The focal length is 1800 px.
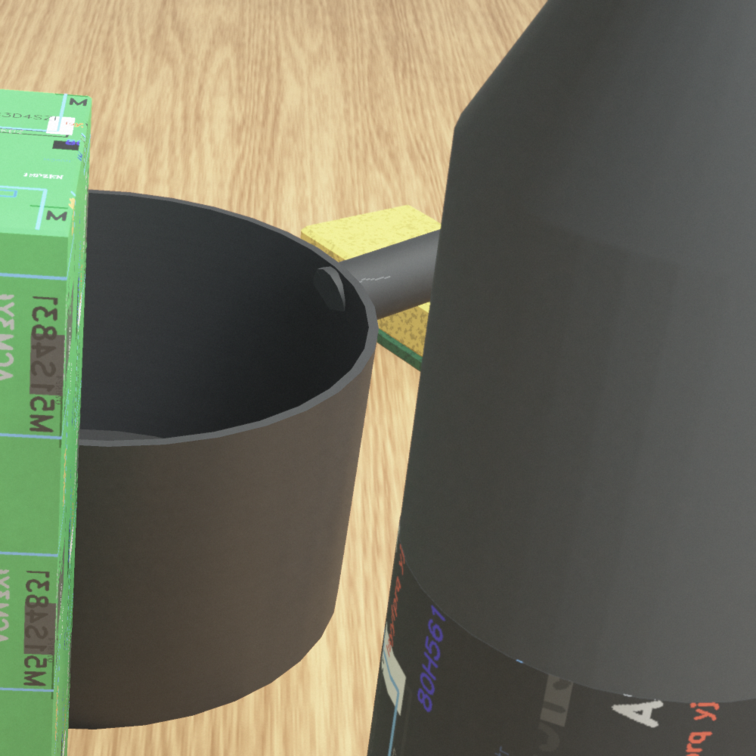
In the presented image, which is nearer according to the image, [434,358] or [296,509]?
[434,358]

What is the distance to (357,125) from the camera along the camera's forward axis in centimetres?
96.8

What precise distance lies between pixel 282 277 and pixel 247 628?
0.14 meters

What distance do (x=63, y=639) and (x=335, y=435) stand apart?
4.78 inches

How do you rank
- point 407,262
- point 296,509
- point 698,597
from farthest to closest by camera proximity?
1. point 407,262
2. point 296,509
3. point 698,597

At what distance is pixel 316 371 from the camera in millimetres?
596

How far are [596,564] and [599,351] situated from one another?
0.122ft

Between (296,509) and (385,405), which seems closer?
(296,509)

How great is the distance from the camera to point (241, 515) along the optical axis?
1.617 ft

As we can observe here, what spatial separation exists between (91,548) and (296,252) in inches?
5.93

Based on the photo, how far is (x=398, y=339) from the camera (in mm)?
730

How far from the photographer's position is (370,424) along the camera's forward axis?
683 millimetres

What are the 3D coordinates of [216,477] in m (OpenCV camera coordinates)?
(-0.043, 0.027, 0.481)

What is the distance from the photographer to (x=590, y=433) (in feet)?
0.91

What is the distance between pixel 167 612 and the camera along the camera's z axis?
19.56 inches

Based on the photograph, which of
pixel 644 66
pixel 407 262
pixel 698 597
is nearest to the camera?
pixel 644 66

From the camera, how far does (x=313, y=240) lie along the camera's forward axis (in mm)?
761

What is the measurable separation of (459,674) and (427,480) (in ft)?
0.11

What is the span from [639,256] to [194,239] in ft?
1.20

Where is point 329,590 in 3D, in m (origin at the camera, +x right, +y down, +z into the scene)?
(-0.015, 0.065, 0.553)

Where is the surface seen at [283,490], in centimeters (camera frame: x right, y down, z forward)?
(-2.6, 3.1, 50.0)

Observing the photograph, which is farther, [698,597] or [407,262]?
[407,262]

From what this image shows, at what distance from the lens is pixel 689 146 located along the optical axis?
262 mm
